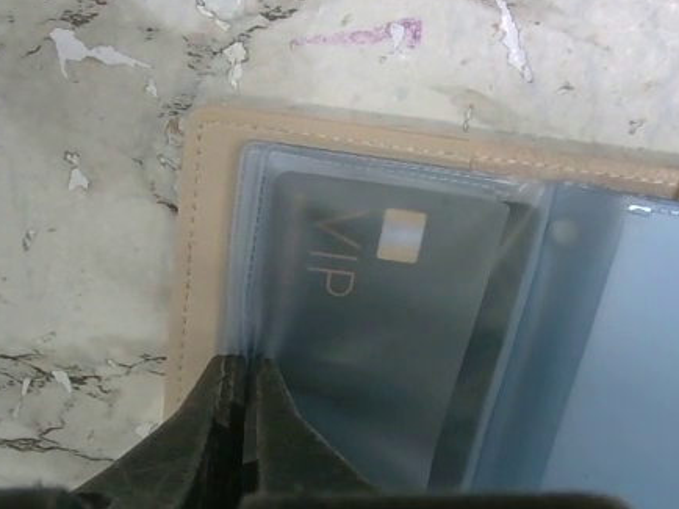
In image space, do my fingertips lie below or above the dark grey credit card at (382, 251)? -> below
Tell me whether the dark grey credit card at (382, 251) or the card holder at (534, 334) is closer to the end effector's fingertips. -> dark grey credit card
